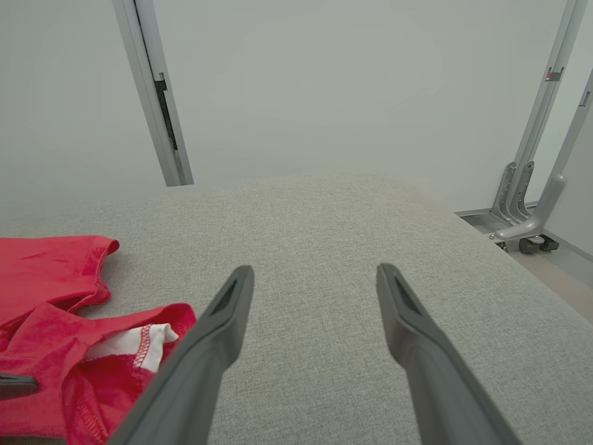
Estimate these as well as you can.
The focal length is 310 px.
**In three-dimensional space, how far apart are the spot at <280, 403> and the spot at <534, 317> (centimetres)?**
Estimated: 21.7 centimetres.

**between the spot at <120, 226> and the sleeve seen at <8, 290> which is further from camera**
The spot at <120, 226> sits farther back.

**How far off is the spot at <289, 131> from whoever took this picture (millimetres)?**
The spot at <289, 131> sits about 636 millimetres away.

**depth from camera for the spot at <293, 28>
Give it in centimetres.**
55.1 centimetres from the camera.

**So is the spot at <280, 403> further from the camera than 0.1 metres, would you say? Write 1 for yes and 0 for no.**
1

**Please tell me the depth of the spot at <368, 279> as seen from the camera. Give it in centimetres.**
Depth: 27.5 centimetres.

